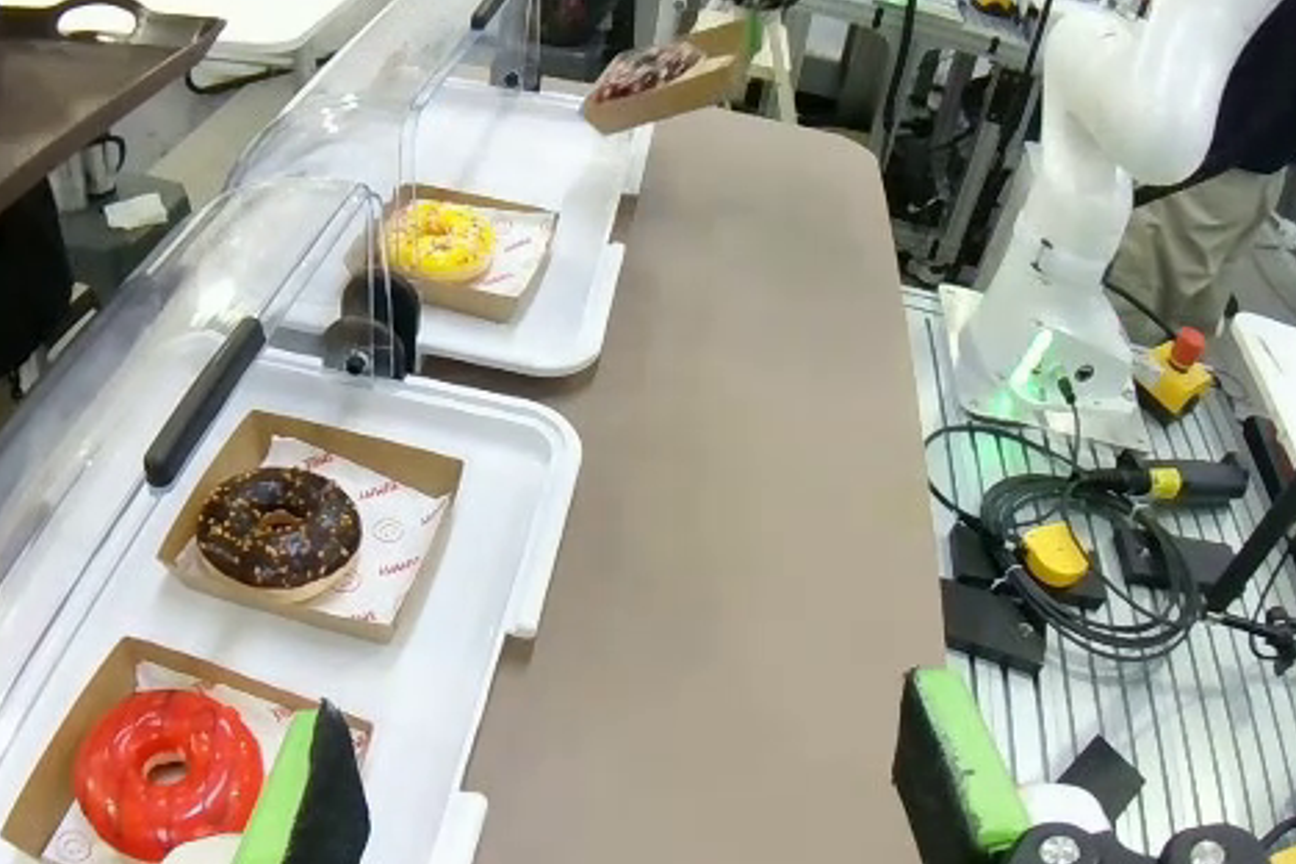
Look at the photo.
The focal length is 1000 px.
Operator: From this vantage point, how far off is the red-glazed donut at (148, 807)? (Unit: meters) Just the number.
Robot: 0.406
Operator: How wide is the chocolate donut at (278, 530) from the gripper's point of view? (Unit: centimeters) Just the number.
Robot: 9.0
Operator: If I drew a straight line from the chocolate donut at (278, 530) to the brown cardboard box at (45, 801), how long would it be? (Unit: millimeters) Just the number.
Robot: 197
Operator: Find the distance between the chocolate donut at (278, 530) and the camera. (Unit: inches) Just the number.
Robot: 21.3
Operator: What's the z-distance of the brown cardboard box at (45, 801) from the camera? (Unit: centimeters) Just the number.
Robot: 41.3
